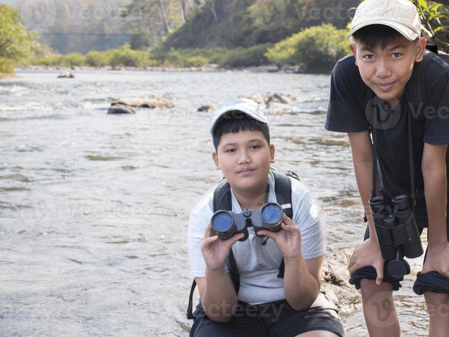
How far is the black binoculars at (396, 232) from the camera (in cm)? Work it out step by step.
Edges: (380, 195), (400, 279)
Physical size ≈ 35.1 cm
Apparent size = sqrt((400 - 380)^2 + (279 - 195)^2) = 86 px
Focal length ≈ 560 px
Depth = focal length * physical size / apparent size = 560 * 35.1 / 86 = 228.6 cm
